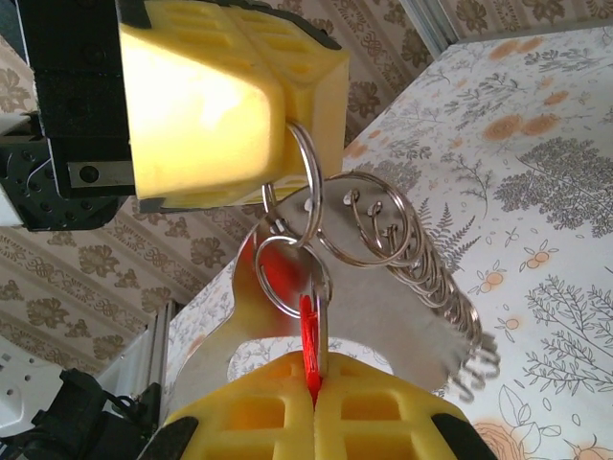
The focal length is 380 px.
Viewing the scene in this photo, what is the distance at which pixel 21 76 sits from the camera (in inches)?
21.84

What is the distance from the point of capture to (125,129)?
12.5 centimetres

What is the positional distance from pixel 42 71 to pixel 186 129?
7.4 centimetres

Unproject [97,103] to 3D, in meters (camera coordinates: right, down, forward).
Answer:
(-0.068, -0.040, 0.119)

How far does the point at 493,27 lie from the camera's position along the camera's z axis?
599 mm

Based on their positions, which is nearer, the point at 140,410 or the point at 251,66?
the point at 251,66

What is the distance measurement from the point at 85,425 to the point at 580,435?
46.2 cm

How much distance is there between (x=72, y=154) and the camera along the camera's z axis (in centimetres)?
12.6

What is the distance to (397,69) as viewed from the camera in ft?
2.34

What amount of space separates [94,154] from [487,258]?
296 millimetres

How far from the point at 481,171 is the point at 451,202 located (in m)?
0.05

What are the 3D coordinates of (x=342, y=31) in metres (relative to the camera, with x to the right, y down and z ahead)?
(0.059, -0.353, 0.661)

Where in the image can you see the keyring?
[318, 183]

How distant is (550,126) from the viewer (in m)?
0.36

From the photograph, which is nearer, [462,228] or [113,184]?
[113,184]

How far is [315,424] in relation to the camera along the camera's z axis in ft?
0.20

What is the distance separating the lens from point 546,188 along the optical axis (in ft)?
1.04

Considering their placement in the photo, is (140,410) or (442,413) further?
(140,410)
